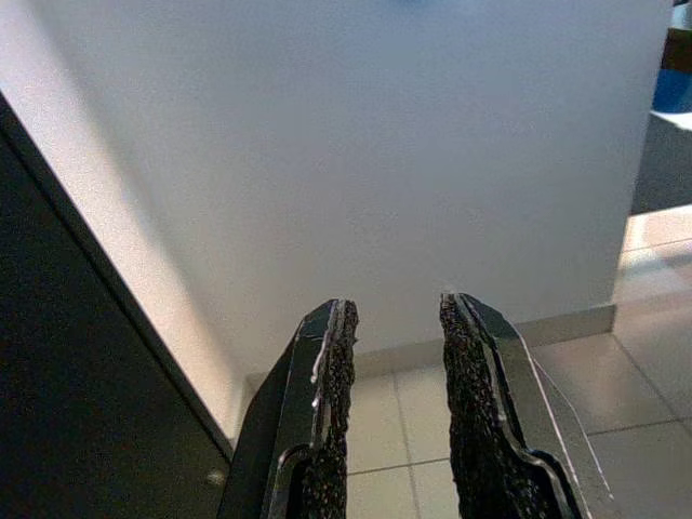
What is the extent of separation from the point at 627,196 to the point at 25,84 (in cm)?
101.6

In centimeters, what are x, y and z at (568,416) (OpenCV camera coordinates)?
(3.4, 2.4, 6.8)

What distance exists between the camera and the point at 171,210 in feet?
2.629

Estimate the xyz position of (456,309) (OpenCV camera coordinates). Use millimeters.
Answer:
(23, 11, 93)

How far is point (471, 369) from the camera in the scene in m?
0.079

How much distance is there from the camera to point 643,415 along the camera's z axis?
2.847 ft

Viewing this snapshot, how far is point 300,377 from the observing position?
7.5 cm

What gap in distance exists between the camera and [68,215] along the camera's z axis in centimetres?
60.4

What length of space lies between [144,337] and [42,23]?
0.479 m

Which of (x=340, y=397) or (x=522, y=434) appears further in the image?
(x=340, y=397)

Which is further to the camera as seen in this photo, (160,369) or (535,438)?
(160,369)

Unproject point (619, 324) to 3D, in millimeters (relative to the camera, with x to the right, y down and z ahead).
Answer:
(641, 158, 1042)

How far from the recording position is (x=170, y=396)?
74.7cm

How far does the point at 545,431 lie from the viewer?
64mm

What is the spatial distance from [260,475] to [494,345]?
0.144 ft

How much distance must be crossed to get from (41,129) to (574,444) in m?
0.720

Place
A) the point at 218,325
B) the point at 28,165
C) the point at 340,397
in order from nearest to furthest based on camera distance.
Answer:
the point at 340,397, the point at 28,165, the point at 218,325

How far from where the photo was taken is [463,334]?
8.5 centimetres

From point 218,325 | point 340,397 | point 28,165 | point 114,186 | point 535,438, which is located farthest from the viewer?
point 218,325

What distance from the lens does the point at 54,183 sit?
59.0 cm

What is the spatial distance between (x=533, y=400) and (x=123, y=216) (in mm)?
773

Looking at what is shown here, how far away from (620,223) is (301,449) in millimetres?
998

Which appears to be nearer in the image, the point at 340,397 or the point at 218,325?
the point at 340,397
